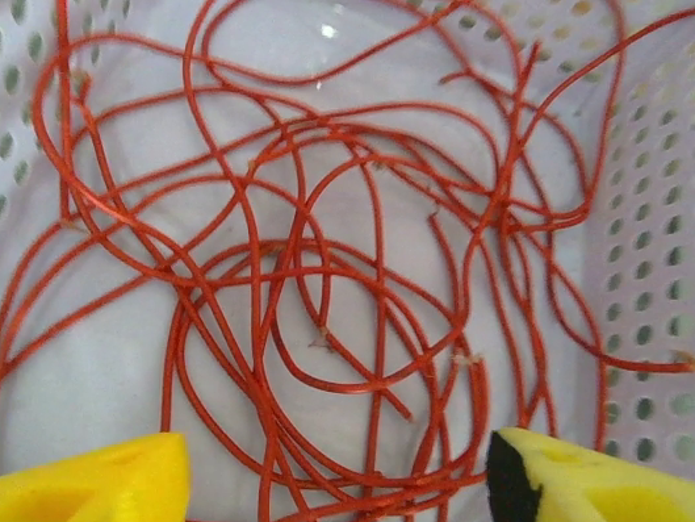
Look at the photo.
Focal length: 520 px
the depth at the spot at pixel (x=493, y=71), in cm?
28.2 centimetres
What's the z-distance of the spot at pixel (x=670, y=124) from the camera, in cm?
23.5 centimetres
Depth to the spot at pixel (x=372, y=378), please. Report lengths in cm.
19.9 centimetres
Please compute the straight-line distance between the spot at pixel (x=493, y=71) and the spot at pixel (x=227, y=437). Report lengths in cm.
22.8 centimetres
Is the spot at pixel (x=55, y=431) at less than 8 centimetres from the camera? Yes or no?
no
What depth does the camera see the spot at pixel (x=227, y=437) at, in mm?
178 millimetres
